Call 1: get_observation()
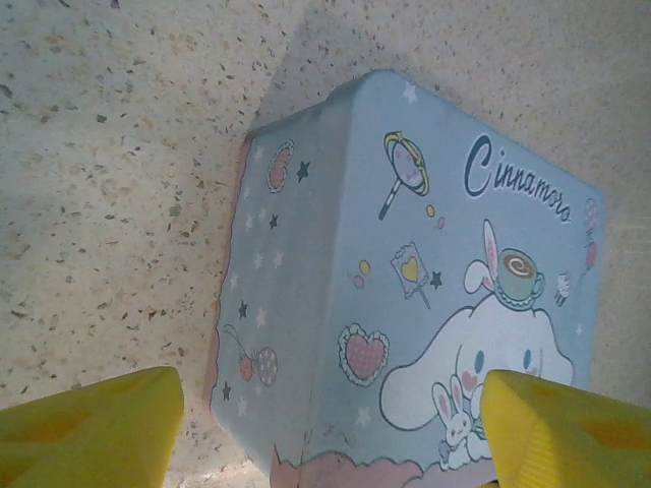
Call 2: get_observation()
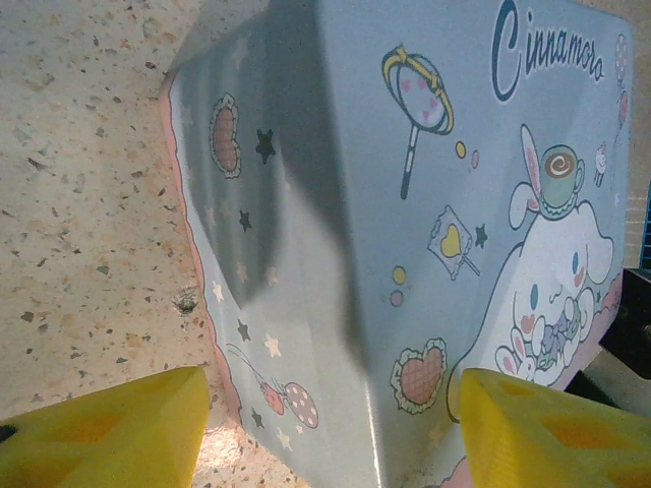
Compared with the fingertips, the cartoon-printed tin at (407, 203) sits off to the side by 14 mm to the right.
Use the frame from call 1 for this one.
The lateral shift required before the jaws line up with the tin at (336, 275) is 1 mm to the right.
